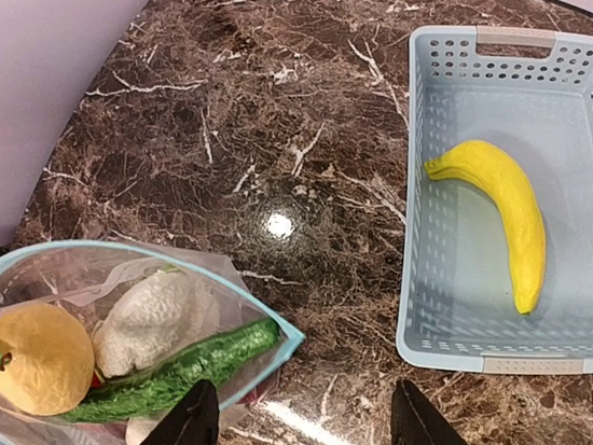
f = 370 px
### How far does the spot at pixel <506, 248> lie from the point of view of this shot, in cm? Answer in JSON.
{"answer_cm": 30.5}

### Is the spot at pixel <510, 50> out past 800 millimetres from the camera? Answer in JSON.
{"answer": false}

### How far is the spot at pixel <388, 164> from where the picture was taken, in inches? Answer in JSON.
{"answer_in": 14.5}

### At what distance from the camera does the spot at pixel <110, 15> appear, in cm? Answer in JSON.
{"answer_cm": 58.0}

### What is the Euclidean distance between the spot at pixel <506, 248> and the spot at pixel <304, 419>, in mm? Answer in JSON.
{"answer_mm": 253}

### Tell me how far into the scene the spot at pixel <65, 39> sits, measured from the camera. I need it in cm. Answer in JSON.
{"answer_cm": 52.5}

